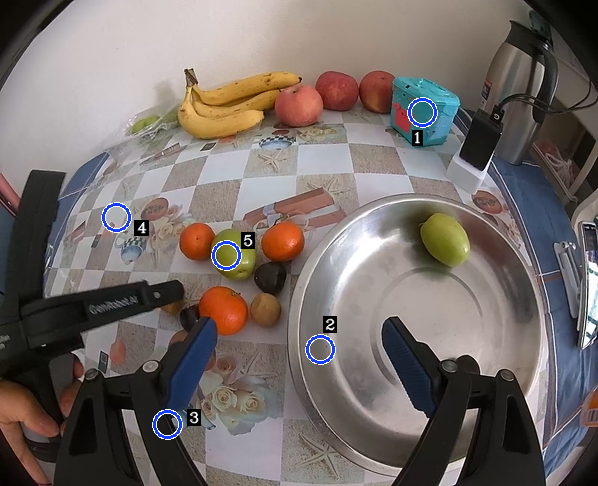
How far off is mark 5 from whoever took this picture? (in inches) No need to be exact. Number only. 7
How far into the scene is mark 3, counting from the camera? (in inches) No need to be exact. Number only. 2
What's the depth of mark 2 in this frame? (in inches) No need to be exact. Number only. 6
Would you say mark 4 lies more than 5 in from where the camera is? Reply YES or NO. YES
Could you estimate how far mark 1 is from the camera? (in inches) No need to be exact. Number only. 8
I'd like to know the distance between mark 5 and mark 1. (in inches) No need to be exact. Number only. 11
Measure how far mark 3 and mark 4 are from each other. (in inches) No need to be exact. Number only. 14
